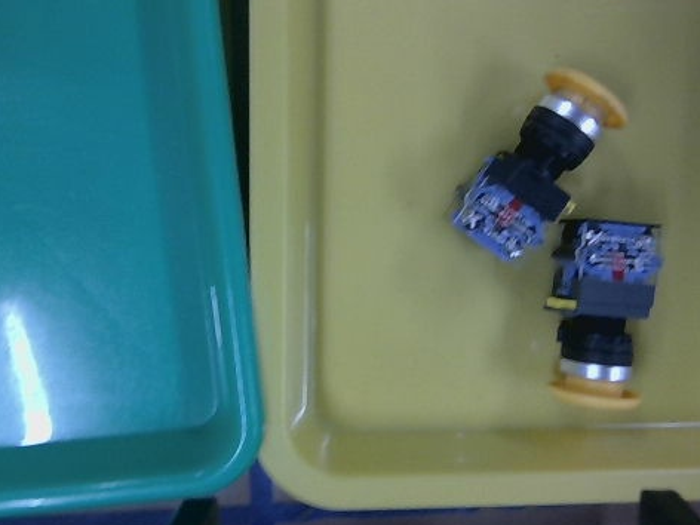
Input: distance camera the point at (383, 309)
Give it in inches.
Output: 11.7
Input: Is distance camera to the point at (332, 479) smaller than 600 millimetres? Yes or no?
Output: Yes
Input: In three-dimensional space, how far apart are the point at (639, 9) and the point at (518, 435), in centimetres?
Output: 19.1
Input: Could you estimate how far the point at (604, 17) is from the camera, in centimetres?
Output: 29.0
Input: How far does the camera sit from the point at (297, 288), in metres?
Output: 0.277
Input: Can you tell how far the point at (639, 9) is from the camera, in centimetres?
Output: 29.0
